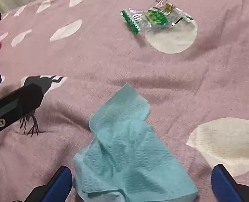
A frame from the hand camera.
How far back from the lens is the point at (41, 66)? Use cm. A rough figure will do. Leave out the unit.
26
What's the camera's distance to the teal napkin near (135, 161)? Use cm. A rough figure will do. Leave out the unit.
10
For the point at (86, 20) and the pink spotted cover near (244, 91), which is farther from the camera?
point at (86, 20)
